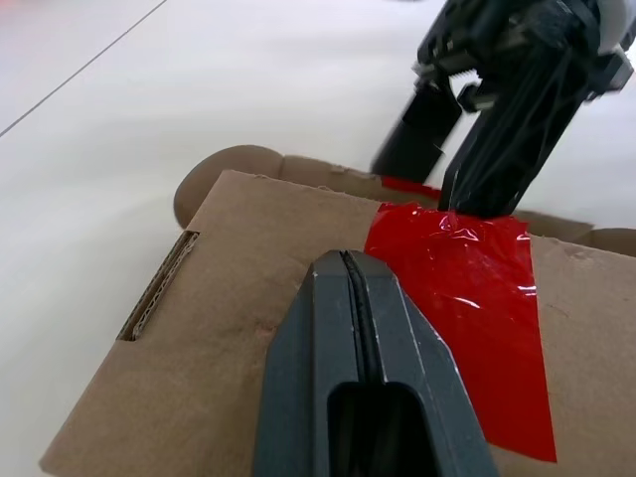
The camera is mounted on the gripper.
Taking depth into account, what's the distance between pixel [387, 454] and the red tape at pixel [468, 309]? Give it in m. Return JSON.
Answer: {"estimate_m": 0.05}
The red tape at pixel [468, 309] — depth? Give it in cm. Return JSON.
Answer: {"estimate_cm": 9}
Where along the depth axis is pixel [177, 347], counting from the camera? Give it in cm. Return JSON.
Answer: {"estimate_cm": 9}
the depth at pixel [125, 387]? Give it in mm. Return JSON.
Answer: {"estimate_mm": 83}
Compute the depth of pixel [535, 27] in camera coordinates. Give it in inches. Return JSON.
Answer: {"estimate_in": 5}
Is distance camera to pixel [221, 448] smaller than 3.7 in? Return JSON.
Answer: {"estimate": true}
